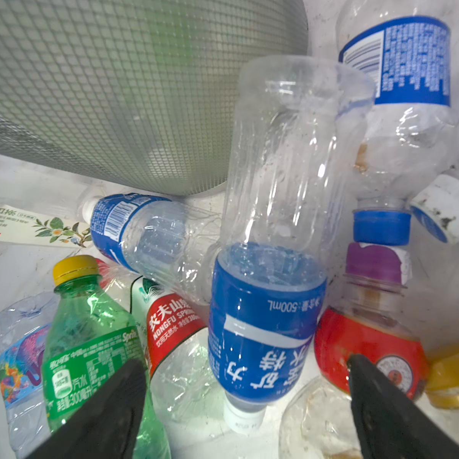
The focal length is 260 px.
If a conveyor moved the red label at x=345, y=338 sideways until it reached the gripper, would it carry the red label at x=345, y=338 left or right in the camera image?
=> left
If the wrist camera were aimed at the red label at x=345, y=338, which way should it pan to aim at the blue bottle label at x=116, y=207, right or left?
=> left
Should someone behind the camera, looking the same way, grab the blue bottle label at x=116, y=207 with their right or left hand if they want to reach across their body?
=> right
In OpenGL-style texture coordinates with v = 0 at the bottom of the image, which has the greater v, the red label at x=345, y=338 or the blue bottle label at x=116, y=207?
=> the blue bottle label
Which would a lidar pulse from the camera bounce back from later: the blue bottle label at x=116, y=207 or the red label at x=345, y=338?
=> the blue bottle label
